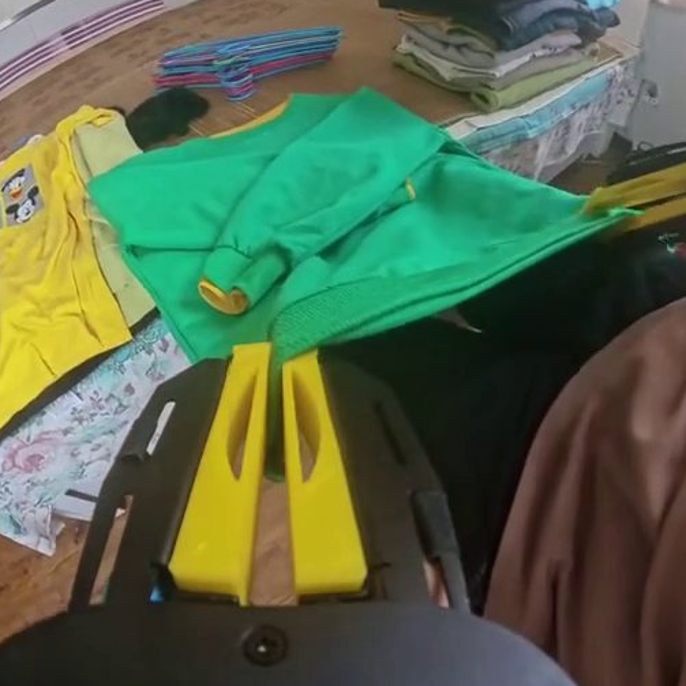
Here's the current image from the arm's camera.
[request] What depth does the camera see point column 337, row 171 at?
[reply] In this image, the depth of point column 337, row 171 is roughly 53.1 centimetres.
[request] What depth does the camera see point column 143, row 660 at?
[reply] In this image, the depth of point column 143, row 660 is roughly 3.9 centimetres.
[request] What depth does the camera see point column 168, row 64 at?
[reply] In this image, the depth of point column 168, row 64 is roughly 78.6 centimetres.
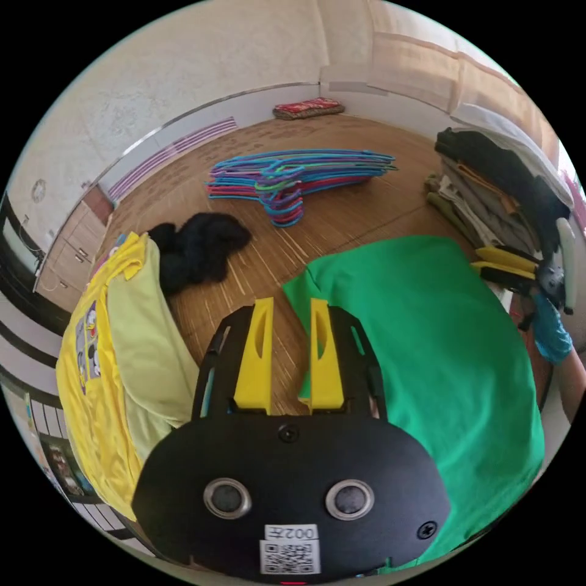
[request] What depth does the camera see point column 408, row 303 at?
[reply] In this image, the depth of point column 408, row 303 is roughly 21.0 centimetres.
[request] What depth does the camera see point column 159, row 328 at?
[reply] In this image, the depth of point column 159, row 328 is roughly 21.0 centimetres.
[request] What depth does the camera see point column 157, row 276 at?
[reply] In this image, the depth of point column 157, row 276 is roughly 24.8 centimetres.
